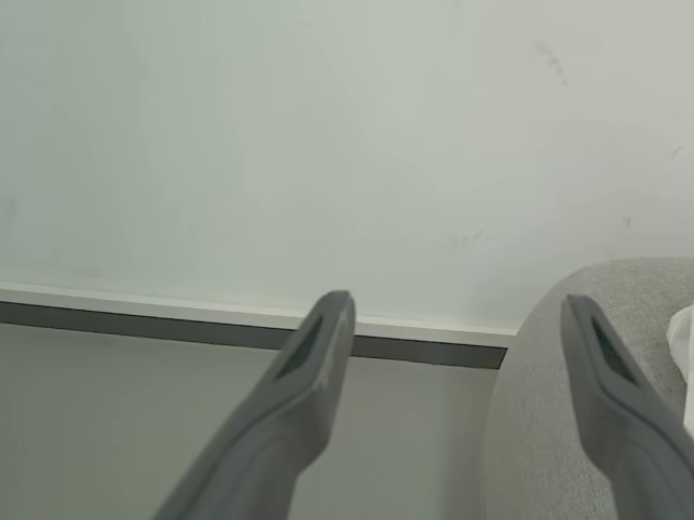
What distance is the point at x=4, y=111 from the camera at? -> Estimated at 670 mm.
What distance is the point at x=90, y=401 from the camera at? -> Estimated at 705 mm.
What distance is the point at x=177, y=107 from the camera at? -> Estimated at 625 mm.
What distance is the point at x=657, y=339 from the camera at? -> Estimated at 275 mm.
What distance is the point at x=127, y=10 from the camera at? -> Estimated at 583 mm.
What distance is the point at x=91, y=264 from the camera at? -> Estimated at 760 mm.
